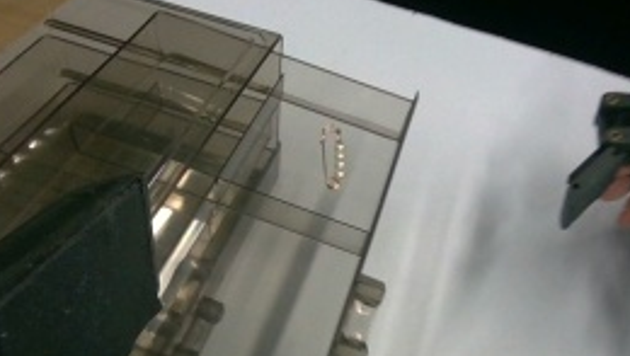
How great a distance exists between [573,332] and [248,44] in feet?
0.77

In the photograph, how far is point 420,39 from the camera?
447 mm

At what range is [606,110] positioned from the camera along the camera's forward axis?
252mm

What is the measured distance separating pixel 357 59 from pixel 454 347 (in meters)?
0.24

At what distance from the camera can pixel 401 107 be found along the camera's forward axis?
25.2 cm

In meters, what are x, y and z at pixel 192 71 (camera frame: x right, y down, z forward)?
(-0.061, -0.054, 0.270)

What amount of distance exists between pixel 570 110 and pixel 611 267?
0.15 m

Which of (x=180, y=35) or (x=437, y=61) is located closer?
(x=180, y=35)

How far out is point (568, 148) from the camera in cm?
37.6

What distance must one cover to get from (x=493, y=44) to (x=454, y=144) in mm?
138

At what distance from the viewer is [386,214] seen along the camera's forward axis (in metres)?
0.32

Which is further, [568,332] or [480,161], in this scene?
[480,161]

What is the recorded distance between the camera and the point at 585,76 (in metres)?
0.43

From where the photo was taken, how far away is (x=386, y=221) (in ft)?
1.05

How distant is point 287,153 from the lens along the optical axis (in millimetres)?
308

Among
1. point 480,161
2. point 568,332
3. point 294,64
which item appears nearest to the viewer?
point 294,64

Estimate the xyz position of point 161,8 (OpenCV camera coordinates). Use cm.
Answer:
(-7.4, -8.3, 26.2)

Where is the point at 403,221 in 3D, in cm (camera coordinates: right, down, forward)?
(5.5, 2.7, 32.2)

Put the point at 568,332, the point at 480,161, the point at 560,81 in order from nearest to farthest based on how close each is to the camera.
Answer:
the point at 568,332 < the point at 480,161 < the point at 560,81

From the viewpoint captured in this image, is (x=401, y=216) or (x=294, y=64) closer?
(x=294, y=64)

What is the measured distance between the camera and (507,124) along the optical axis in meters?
0.39

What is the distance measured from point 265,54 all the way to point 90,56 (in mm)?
117

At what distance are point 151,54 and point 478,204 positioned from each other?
0.704 feet
